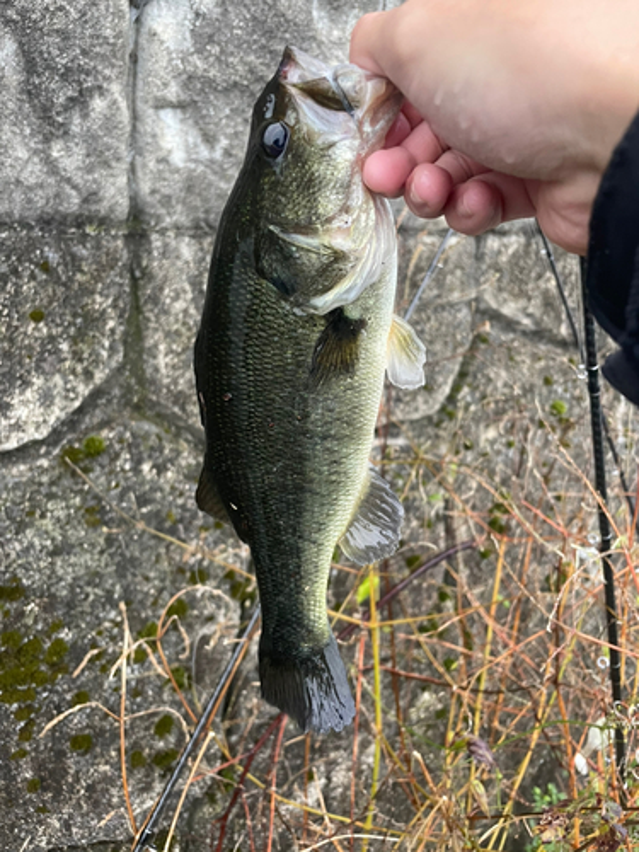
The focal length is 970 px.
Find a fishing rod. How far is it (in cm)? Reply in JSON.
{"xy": [605, 513], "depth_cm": 69.8}
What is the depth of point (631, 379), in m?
0.47
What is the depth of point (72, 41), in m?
0.68
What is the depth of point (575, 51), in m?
0.48
